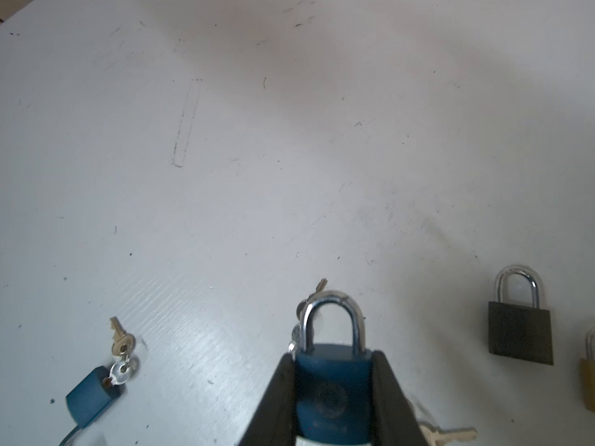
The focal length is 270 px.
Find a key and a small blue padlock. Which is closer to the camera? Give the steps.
Key: pixel (122, 338), depth: about 19.8 cm
Small blue padlock: pixel (330, 367), depth: about 7.9 cm
Depths: 7.9 < 19.8
Closer: small blue padlock
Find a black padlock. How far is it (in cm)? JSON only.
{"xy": [520, 324], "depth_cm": 16.1}
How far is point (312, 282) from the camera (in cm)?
19.4
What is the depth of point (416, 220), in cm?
19.8
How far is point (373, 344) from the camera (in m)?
0.176
